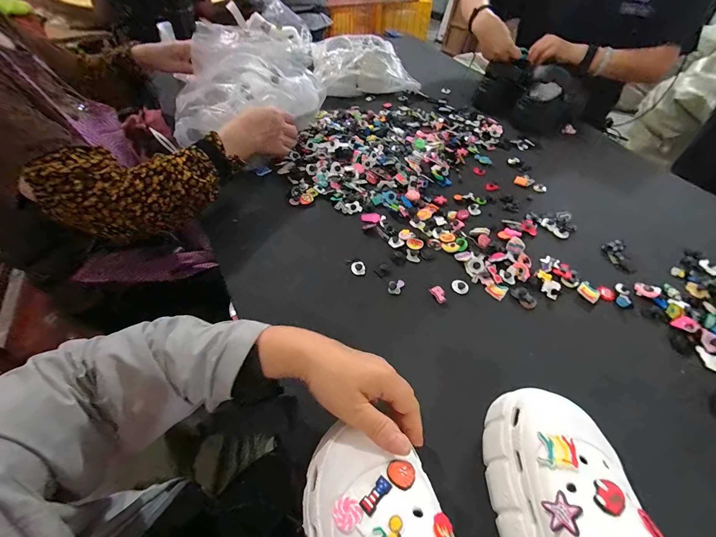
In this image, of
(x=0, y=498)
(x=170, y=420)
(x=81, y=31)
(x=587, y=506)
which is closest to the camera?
(x=0, y=498)

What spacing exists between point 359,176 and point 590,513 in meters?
0.56

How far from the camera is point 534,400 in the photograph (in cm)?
29.2

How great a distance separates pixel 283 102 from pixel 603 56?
860 millimetres

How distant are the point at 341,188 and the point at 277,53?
1.970 ft

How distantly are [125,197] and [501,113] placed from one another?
84.9 cm

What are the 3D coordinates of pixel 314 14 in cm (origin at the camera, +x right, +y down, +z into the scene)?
(-22.6, -131.8, 160.4)

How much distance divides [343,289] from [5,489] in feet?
1.15

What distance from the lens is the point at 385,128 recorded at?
74.9 cm

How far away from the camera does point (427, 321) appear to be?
44.5 cm

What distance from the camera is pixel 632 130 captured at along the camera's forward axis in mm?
2005

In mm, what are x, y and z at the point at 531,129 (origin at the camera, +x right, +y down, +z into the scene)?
(433, -348, 772)

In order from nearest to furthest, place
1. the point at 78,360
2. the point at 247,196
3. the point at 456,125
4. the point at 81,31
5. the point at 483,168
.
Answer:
the point at 78,360
the point at 247,196
the point at 483,168
the point at 456,125
the point at 81,31

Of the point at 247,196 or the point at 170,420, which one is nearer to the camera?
the point at 170,420

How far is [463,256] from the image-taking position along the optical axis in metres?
0.50

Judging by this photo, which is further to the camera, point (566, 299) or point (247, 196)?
point (247, 196)

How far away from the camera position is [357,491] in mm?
239

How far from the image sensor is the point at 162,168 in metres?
0.42

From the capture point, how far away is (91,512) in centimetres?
25.3

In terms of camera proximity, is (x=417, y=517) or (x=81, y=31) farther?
(x=81, y=31)

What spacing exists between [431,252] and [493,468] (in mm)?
303

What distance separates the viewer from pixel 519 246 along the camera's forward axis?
49.8cm

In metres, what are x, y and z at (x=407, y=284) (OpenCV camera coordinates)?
(0.075, 0.023, 0.465)
